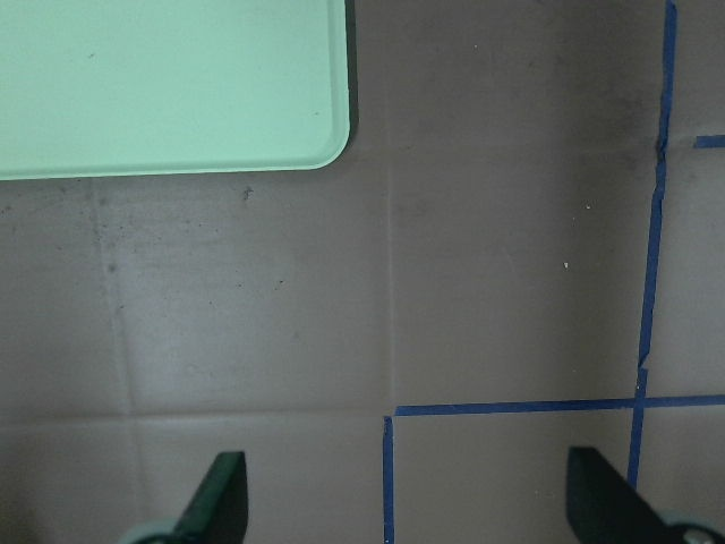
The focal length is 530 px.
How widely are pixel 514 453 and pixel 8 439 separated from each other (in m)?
0.489

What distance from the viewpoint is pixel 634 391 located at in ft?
1.625

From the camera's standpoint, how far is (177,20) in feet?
1.384

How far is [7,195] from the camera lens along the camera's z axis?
0.455 metres

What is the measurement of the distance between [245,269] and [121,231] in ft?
0.367

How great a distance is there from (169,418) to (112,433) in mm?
58

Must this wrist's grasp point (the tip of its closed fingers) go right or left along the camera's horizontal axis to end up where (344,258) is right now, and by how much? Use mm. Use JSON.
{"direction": "left", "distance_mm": 29}

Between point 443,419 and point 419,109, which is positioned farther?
point 443,419

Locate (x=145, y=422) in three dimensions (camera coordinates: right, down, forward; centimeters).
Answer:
(-20.9, 14.3, 50.1)

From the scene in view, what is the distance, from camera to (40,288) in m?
0.473

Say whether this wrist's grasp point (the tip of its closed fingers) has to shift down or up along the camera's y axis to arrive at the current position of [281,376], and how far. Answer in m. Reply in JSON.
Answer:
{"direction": "down", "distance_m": 0.040}

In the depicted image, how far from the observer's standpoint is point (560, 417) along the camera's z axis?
501mm

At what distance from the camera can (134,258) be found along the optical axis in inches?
18.38

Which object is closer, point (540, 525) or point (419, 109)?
point (419, 109)

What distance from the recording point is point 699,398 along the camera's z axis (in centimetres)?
49.8

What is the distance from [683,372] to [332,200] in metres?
0.363

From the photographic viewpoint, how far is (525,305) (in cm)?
47.7

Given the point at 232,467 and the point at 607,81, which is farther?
the point at 607,81

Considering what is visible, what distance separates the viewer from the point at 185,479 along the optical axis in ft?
1.691

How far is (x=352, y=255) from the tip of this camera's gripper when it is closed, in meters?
0.316

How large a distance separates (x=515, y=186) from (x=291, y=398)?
280mm

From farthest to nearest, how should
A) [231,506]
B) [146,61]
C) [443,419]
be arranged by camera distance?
[443,419], [146,61], [231,506]

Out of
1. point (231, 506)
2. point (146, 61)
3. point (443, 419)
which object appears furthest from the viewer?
point (443, 419)

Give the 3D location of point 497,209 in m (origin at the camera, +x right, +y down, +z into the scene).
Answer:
(0.115, -0.055, 0.458)

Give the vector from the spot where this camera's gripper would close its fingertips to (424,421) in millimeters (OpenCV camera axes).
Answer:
(45, 84, 341)

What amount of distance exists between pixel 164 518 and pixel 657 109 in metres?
0.593

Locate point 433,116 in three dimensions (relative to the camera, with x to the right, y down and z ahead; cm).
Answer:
(5.7, -13.0, 44.1)
